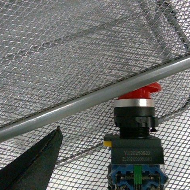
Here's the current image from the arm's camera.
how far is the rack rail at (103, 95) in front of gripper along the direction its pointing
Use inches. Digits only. 0.5
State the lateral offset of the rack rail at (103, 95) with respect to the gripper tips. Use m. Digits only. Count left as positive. 0.014
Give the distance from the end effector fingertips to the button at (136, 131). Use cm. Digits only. 0.8
